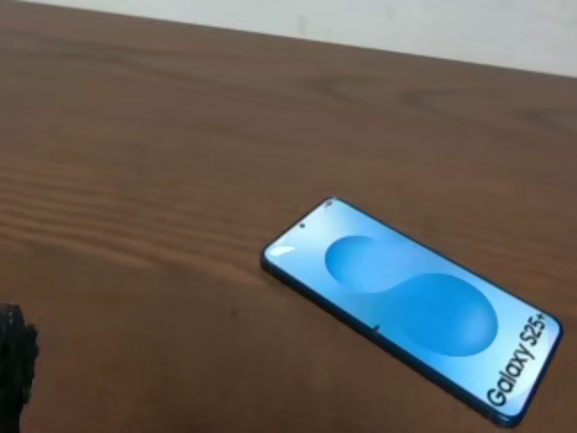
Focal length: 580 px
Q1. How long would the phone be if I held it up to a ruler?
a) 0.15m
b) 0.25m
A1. a

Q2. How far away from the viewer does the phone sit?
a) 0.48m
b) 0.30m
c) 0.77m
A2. b

